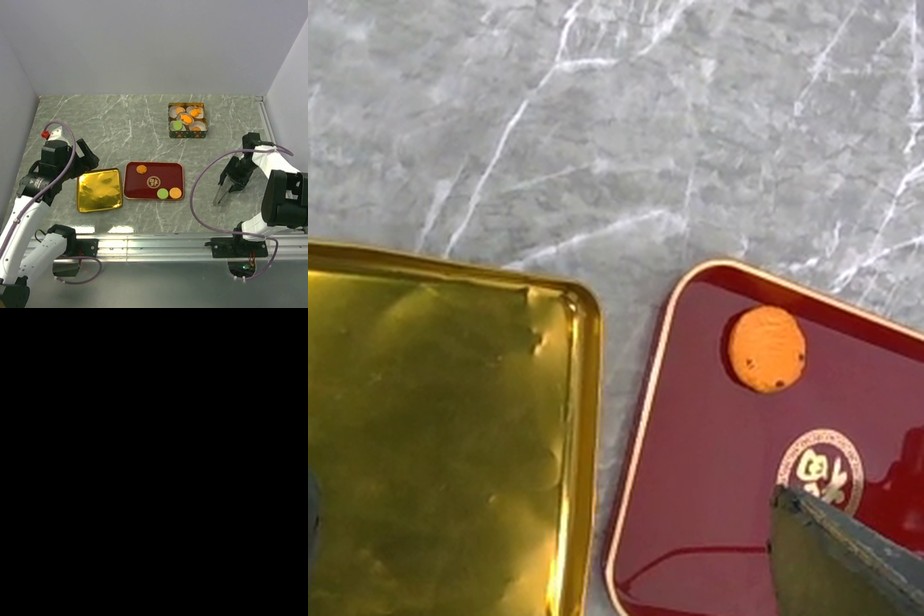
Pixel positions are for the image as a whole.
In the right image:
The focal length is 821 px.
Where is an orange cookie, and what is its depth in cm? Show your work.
Pixel: (766, 347)
Endpoints: (766, 305), (766, 391)
Size in pixels = 391 - 305 = 86 px
Physical size ≈ 4.0 cm
Distance from the camera = focal length × physical size / size in pixels = 821 × 4.0 / 86 = 38.2 cm
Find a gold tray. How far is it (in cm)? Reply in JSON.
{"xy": [357, 460], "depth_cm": 31.8}
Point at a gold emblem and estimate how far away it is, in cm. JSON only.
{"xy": [820, 466], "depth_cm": 41.0}
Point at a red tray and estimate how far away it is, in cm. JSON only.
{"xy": [889, 460], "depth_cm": 43.0}
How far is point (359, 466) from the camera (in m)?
0.318
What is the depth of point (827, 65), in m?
0.405
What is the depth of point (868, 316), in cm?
39.9
